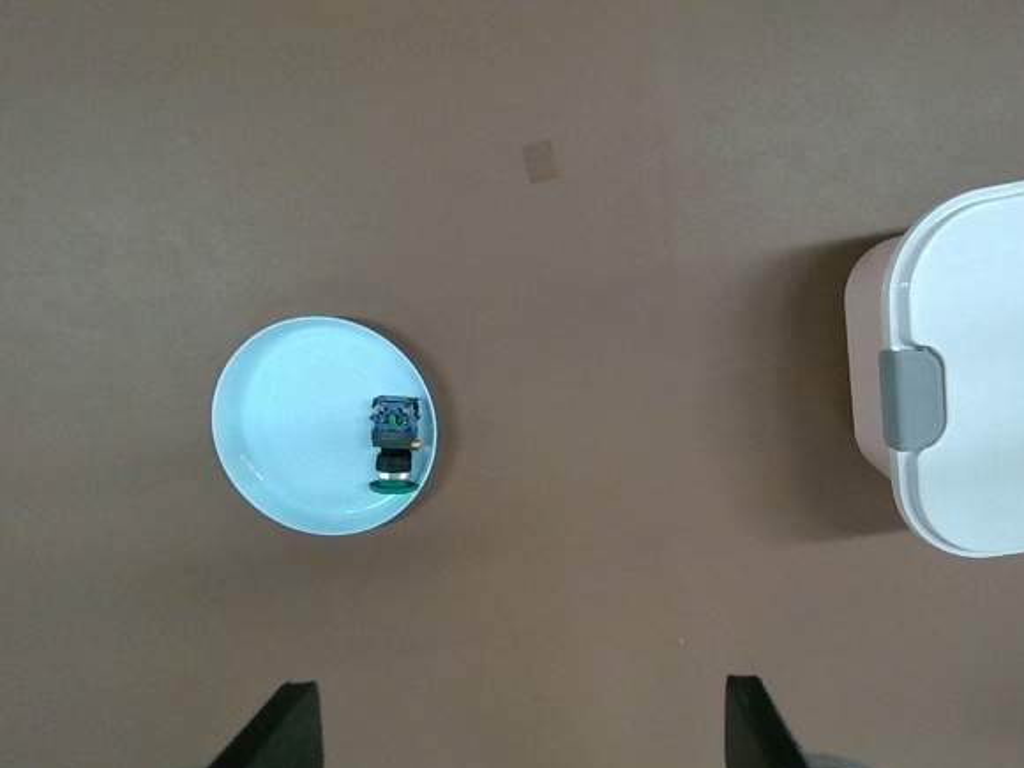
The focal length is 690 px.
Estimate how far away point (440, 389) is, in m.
0.576
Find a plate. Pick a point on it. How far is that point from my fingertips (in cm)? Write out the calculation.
Where the fingertips would meet: at (527, 690), depth ≈ 16.4 cm
Plate: at (295, 389), depth ≈ 57.1 cm
Ahead = object depth - fingertip depth = 57.1 - 16.4 = 40.7 cm
Right of the fingertips ≈ -22.0 cm
Down from the fingertips ≈ -9.7 cm
Straight-line distance = √(ahead² + right² + down²) = √(40.7² + (-22.0)² + (-9.7)²) = 47.3 cm
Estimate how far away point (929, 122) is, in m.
0.534
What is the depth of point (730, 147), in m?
0.537
